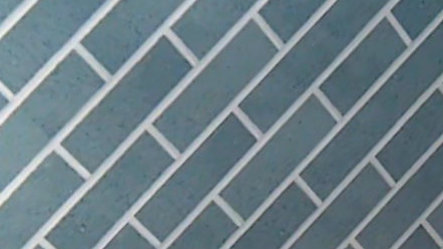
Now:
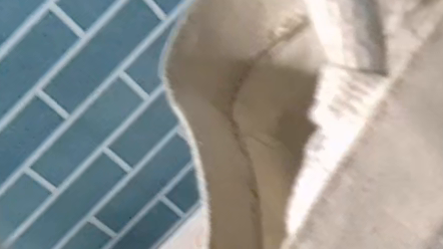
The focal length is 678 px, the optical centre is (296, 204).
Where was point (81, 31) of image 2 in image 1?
out of view
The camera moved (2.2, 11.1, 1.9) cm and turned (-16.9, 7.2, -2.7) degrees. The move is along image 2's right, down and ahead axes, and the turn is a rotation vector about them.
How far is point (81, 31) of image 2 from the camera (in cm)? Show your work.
Match in image 1: out of view, so can't triangulate
Depth ≈ 61.4 cm
